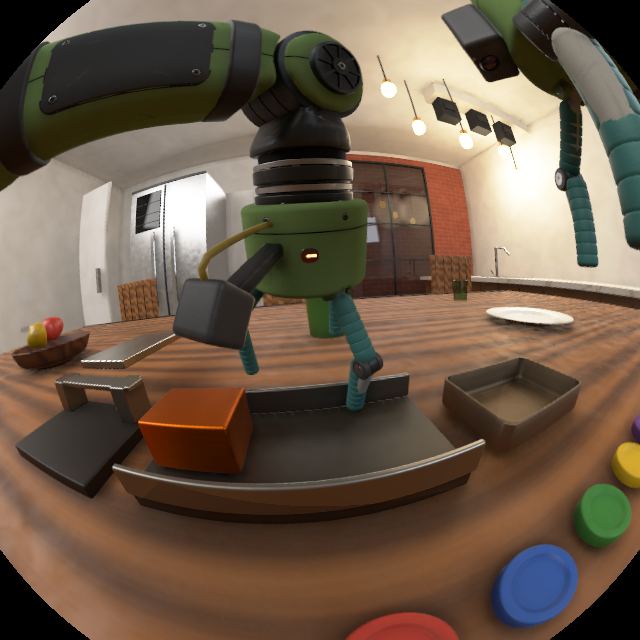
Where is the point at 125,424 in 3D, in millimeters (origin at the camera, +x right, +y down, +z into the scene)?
(-175, 94, 148)

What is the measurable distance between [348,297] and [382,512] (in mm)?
126

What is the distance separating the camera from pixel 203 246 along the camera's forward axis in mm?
2077

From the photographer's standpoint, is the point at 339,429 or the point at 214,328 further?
the point at 339,429

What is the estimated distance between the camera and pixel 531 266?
241.9 centimetres

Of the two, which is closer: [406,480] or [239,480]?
[406,480]

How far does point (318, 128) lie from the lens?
0.308ft

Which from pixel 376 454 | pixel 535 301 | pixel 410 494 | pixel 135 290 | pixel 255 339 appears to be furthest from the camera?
pixel 135 290

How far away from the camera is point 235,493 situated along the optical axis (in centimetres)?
8.0

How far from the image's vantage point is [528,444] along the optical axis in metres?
0.107

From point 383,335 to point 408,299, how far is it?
69.7 centimetres

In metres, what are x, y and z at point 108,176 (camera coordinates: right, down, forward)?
(-3.613, -2.451, 2.349)

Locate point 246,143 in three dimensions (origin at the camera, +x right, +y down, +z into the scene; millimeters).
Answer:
(-1129, -2711, 2819)

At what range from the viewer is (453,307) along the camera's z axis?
746 mm

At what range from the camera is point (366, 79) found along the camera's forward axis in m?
1.591

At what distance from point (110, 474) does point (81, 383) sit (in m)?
0.107

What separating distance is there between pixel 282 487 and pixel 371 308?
0.803 m

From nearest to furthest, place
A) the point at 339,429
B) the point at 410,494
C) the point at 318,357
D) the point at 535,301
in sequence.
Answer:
the point at 410,494 → the point at 339,429 → the point at 318,357 → the point at 535,301

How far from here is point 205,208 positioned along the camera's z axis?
2.011m

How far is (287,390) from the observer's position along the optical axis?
0.180 metres

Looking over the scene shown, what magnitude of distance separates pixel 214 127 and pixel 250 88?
3567mm

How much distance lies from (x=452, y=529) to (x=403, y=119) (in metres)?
3.826
